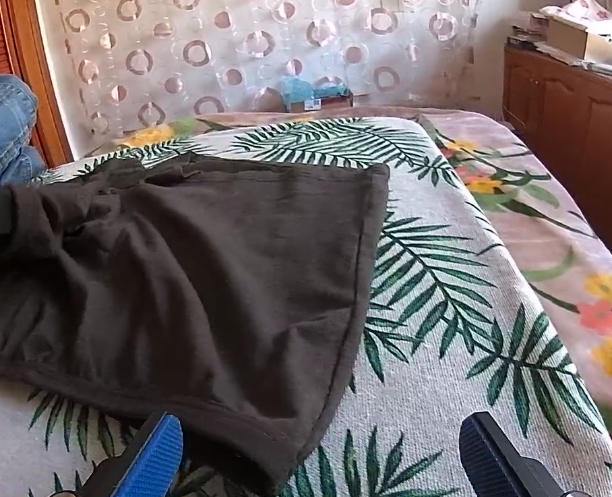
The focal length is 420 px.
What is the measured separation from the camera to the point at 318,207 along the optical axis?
27.4cm

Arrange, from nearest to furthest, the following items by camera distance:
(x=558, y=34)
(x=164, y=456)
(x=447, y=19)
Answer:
(x=164, y=456) < (x=558, y=34) < (x=447, y=19)

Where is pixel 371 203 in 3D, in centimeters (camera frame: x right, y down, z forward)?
(4.2, -2.9, 26.3)

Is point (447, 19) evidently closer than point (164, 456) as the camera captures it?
No

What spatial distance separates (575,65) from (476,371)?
1.663 meters

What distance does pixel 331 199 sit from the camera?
28.0 cm

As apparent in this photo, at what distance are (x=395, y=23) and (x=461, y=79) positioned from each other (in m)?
0.436

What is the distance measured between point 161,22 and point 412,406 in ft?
7.284

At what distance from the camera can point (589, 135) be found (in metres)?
1.241

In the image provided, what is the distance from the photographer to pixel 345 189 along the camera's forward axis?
29.2 centimetres

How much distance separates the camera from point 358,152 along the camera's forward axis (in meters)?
0.368

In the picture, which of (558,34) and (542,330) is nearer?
(542,330)

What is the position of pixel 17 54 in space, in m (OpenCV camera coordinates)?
(-0.971, -0.698, 1.051)

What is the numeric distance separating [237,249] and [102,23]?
223.8 cm

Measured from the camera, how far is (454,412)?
0.450ft

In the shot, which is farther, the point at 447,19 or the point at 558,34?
the point at 447,19

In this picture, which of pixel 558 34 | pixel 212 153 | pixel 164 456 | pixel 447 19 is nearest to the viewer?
pixel 164 456

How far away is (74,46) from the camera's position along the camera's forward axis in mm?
1839

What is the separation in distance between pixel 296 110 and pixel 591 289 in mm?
1552

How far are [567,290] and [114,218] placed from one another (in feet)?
2.060

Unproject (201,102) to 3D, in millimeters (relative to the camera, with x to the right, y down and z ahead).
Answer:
(-545, -779, 2061)

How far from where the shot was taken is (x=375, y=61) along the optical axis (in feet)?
6.289

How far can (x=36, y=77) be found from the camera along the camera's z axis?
1.766 m
